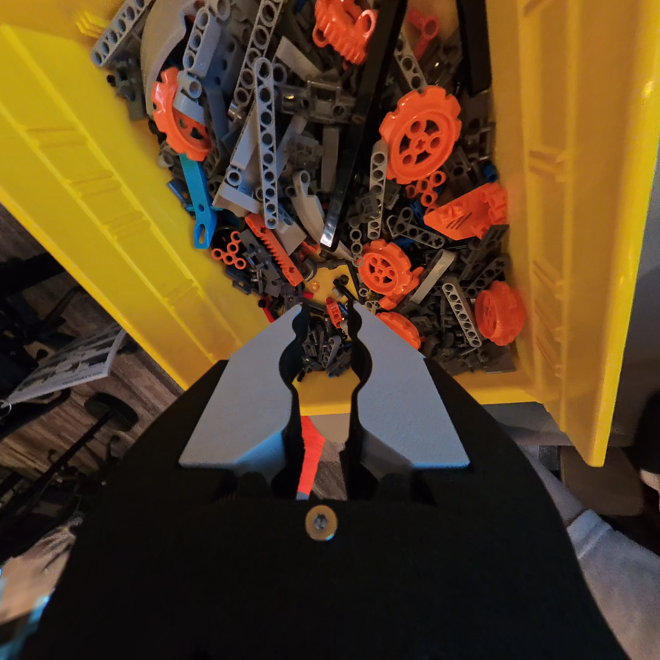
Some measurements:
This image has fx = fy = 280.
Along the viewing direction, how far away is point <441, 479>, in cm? I'd estimate 6.1 centimetres.
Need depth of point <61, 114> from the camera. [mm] Roughly 137 millimetres.
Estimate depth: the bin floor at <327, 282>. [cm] That's 22.1 centimetres.
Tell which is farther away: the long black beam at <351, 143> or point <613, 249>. The more distant is the long black beam at <351, 143>.
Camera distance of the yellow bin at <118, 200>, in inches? 6.1 inches from the camera.
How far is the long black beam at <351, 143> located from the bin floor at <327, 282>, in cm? Around 10.4 centimetres.
